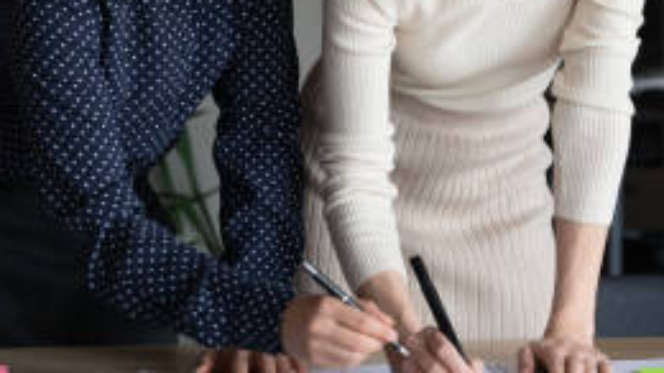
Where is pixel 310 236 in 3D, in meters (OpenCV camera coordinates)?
(-0.03, 0.06, 2.17)

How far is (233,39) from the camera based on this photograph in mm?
1923

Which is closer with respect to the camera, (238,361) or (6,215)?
(238,361)

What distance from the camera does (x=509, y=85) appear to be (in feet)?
6.97

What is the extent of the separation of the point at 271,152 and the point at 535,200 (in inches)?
17.9

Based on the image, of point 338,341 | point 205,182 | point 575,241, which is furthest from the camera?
point 205,182

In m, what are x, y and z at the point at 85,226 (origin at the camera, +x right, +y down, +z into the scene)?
(-0.25, 0.04, 1.72)

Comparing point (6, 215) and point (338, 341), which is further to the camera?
point (6, 215)

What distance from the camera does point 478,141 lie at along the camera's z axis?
7.14 ft

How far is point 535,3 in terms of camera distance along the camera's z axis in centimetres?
197

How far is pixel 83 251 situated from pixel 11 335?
1.34ft

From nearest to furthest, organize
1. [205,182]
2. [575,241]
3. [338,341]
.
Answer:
[338,341] < [575,241] < [205,182]

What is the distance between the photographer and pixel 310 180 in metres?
2.07

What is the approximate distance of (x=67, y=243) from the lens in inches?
81.9

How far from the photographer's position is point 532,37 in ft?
6.62

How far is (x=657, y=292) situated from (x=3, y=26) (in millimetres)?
926

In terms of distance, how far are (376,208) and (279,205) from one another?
112 mm

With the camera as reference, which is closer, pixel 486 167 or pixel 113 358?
pixel 113 358

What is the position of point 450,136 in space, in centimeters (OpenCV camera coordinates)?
(15, -6, 217)

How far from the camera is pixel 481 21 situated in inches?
78.2

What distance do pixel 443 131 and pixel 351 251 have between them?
33cm

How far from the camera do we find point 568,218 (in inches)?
77.8

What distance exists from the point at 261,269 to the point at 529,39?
0.43 m
